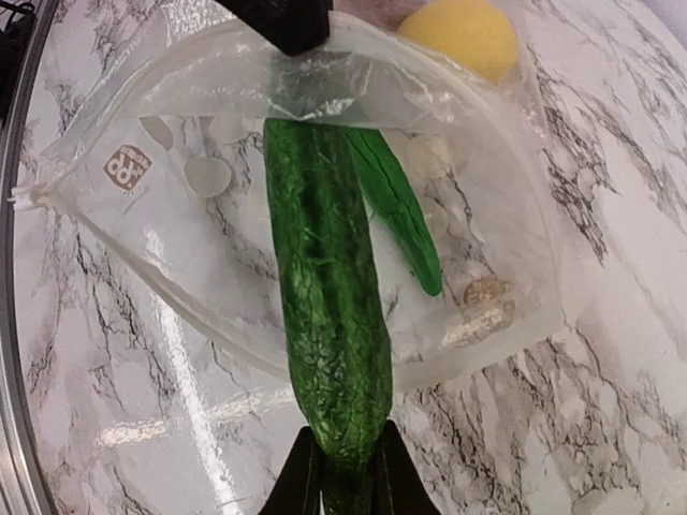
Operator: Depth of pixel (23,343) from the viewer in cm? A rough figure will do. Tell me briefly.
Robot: Roughly 19 centimetres.
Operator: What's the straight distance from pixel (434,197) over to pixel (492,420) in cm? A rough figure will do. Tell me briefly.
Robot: approx 13 centimetres
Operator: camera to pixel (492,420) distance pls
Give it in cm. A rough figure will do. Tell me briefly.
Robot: 17 centimetres.
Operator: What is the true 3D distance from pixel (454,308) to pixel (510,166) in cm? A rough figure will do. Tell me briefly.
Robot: Just about 10 centimetres.
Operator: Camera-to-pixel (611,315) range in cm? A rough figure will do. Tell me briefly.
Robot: Approximately 18 centimetres.
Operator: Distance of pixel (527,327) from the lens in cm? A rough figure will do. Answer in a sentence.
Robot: It's 18 centimetres away.
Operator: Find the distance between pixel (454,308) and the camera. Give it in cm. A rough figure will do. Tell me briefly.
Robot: Roughly 18 centimetres from the viewpoint.
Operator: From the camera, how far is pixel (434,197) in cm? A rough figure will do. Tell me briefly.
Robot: 20 centimetres from the camera.
